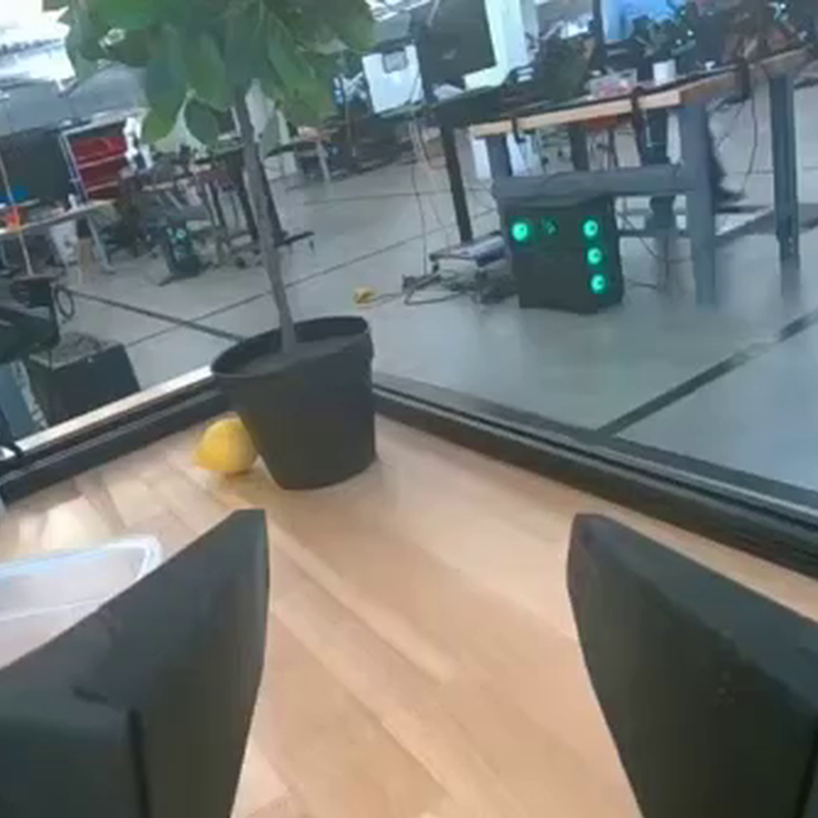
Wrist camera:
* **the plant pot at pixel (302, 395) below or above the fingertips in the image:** above
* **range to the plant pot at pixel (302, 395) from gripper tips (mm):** 434
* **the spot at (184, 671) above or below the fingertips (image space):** below
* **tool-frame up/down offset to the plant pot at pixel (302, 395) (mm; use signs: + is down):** 104
